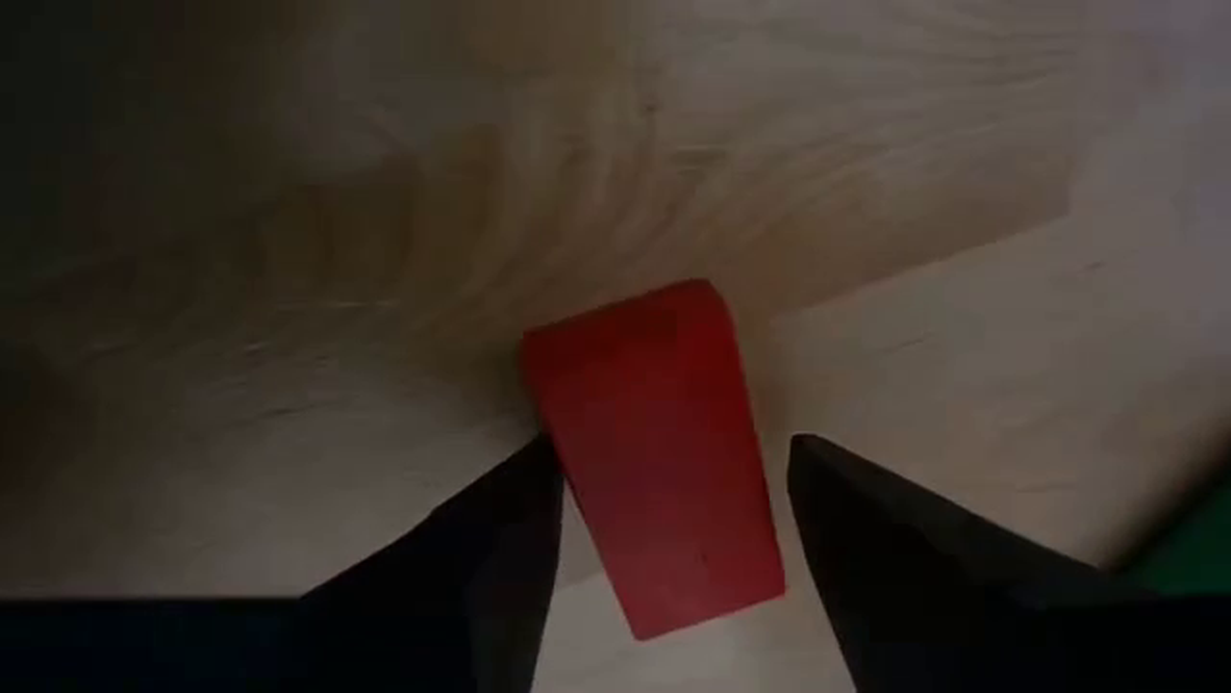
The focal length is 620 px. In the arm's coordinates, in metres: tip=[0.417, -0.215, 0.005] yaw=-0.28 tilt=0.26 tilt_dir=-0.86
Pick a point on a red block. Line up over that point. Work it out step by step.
Red block: pixel (660, 453)
Spot straight below the gripper: (677, 460)
Gap right in the picture: about -0.007 m
Gap up in the picture: about 0.013 m
Picture right, in the arm's axes = (cos(yaw), sin(yaw)) = (cos(-0.28), sin(-0.28)) = (0.961, -0.276)
Picture up, in the arm's axes = (-sin(yaw), cos(yaw)) = (0.276, 0.961)
Move = gap right * picture right + gap up * picture up = -0.007 * (0.961, -0.276) + 0.013 * (0.276, 0.961) = (-0.003, 0.014) m
Target = tip + move = (0.417, -0.215) + (-0.003, 0.014) = (0.414, -0.201) m
Distance to move = sqrt((-0.003)^2 + 0.014^2) = 0.014 m
Lined up before moving (within 0.02 m)? 0.014 < 0.02, so yes
